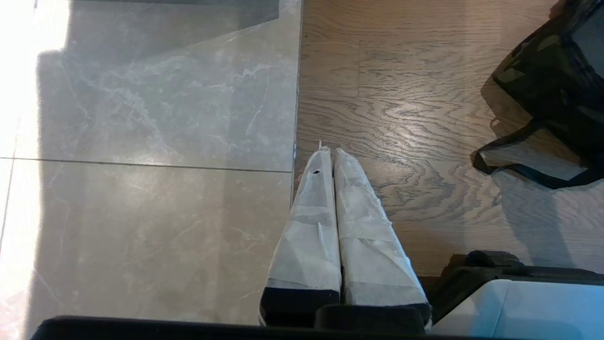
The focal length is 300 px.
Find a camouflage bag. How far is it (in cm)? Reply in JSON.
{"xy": [550, 72], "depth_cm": 50.0}
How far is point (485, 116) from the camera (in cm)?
60.9
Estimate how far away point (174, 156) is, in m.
0.595
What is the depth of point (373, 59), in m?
0.622
